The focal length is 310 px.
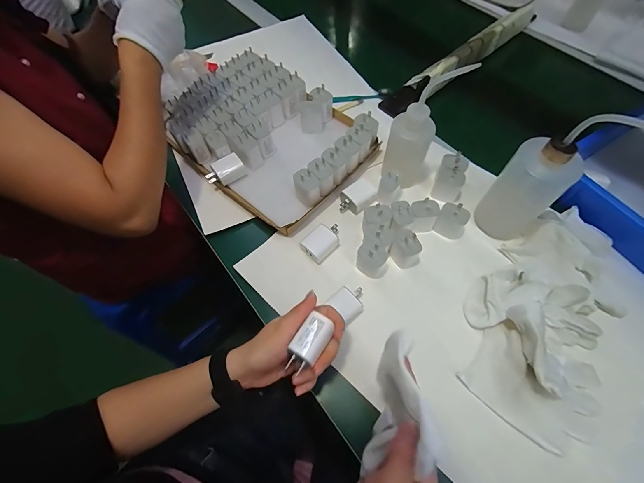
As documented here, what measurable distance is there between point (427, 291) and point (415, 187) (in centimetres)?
18.3

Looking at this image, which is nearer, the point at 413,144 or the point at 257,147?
the point at 413,144

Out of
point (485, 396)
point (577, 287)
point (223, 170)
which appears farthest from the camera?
point (223, 170)

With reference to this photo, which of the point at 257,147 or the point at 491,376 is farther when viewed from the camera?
the point at 257,147

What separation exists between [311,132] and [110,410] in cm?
50.1

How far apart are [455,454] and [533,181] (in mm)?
352

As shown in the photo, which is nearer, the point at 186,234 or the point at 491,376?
the point at 491,376

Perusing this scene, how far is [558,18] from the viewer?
2.428 feet

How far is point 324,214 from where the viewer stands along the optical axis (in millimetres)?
515

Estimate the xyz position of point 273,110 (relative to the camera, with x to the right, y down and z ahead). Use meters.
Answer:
(-0.087, -0.234, 0.553)

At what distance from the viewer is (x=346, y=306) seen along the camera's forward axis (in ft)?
1.383

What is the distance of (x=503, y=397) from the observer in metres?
0.380

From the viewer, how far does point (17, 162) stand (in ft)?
1.072

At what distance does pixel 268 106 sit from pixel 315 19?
0.809 m

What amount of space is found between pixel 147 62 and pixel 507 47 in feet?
2.605

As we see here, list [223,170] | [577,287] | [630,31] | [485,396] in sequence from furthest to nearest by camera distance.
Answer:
[630,31]
[223,170]
[577,287]
[485,396]

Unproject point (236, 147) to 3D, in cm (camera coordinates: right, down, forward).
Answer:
(-14.2, -15.6, 51.4)

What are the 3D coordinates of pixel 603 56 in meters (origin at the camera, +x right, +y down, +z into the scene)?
(0.597, -0.391, 0.655)

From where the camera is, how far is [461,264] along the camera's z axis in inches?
18.54

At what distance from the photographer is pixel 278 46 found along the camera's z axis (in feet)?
2.553

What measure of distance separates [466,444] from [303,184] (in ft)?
1.289

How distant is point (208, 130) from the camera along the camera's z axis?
20.90 inches

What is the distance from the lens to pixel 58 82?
1.464 ft
